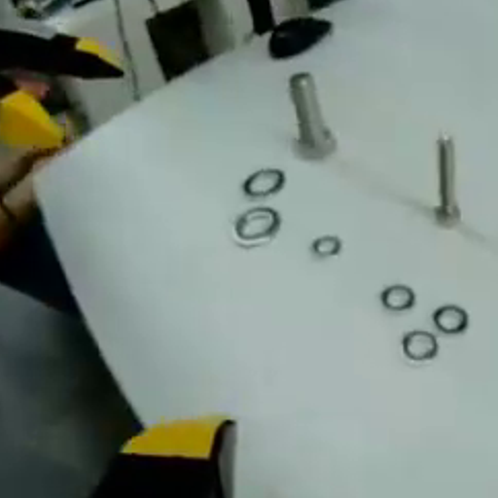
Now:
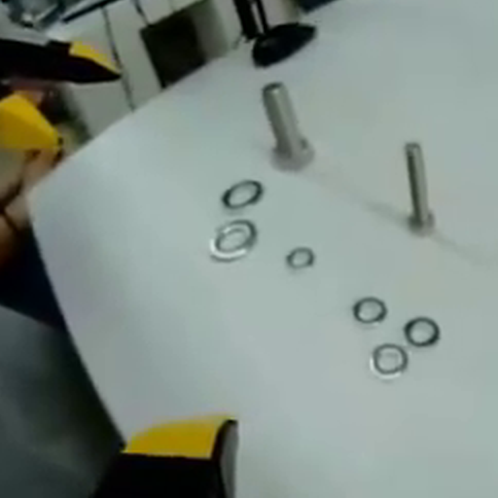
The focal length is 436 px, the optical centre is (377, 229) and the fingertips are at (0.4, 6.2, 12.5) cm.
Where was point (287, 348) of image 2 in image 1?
[313, 334]
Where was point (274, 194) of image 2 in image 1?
[297, 183]
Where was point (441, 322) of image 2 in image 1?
[469, 310]
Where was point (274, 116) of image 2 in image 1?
[300, 106]
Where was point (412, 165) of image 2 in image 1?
[443, 159]
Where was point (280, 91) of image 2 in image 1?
[307, 82]
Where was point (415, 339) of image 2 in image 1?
[445, 326]
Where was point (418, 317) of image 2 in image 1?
[447, 305]
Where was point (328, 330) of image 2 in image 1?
[353, 317]
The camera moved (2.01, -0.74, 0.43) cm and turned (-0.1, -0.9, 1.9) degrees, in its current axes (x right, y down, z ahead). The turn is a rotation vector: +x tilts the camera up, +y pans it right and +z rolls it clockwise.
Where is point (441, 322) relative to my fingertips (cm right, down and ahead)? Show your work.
Match in image 1: (469, 310)
Lens distortion: small
Without the rotation = (469, 310) rotated by (0.1, 0.9, -1.9) degrees = (479, 306)
Shift in x = 479 − 441 = 38 px
Pixels from centre = 479 − 377 = 102 px
Depth = (focal length × move right − pixels from centre × move ahead) / shift = (436 × 2.01 − 102 × 0.43) / 38 = (876.36 − 43.86) / 38 = 832.5 / 38 = 21.9 cm
Right of the camera ≈ 3.3 cm
Down from the camera ≈ 4.8 cm
From the fingertips = (right, down, depth) − fingertips = (3.3, 4.8, 21.9) − (0.4, 6.2, 12.5) = (2.9, -1.4, 9.4) cm
Would closing now pinch that exact spot? no
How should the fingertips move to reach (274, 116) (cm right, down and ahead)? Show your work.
Match in image 1: (300, 106)
Lens distortion: small
Without the rotation = (300, 106) rotated by (0.1, 0.9, -1.9) degrees = (303, 108)
Shift in x = 303 − 274 = 29 px
Pixels from centre = 303 − 377 = -74 px
Depth = (focal length × move right − pixels from centre × move ahead) / shift = (436 × 2.01 − (-74) × 0.43) / 29 = (876.36 − (-31.82)) / 29 = 908.18 / 29 = 31.3 cm
Right of the camera ≈ -7.7 cm
Down from the camera ≈ -8.5 cm
From the fingertips = (right, down, depth) − fingertips = (-7.7, -8.5, 31.3) − (0.4, 6.2, 12.5) = (-8.1, -14.7, 18.8) cm
Would closing now pinch that exact spot? no
